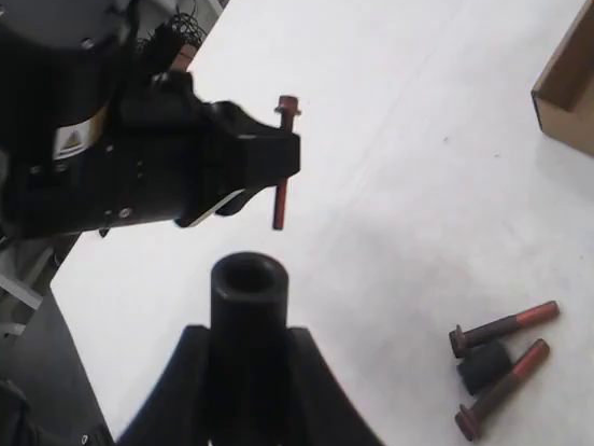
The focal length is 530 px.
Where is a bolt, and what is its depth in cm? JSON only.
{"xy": [470, 418], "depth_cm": 33.9}
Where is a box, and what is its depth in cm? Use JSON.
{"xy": [564, 89], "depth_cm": 39.9}
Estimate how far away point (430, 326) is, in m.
0.40
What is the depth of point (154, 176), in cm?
25.9
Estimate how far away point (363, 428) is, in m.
0.09
